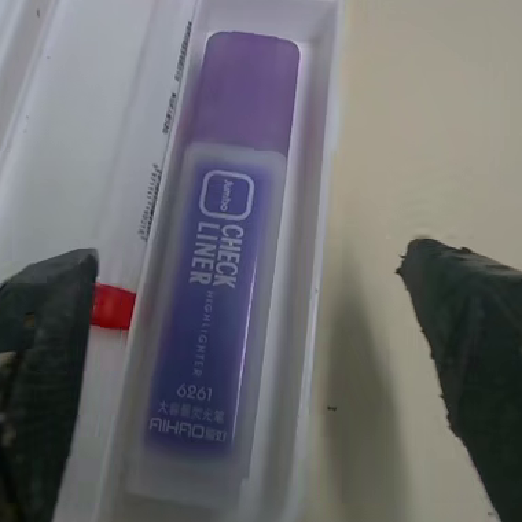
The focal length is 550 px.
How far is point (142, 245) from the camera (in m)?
0.128
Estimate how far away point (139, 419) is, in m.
0.110
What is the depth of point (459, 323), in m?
0.082
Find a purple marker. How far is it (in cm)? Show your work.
Position in the image: (217, 272)
Edge pixels: (186, 502), (249, 35)
Apparent span = √((249 - 186)² + (502 - 35)²) = 471 px
Physical span ≈ 11.0 cm
Distance from the camera = focal length × physical span / apparent span = 550 × 11.0 / 471 = 12.8 cm
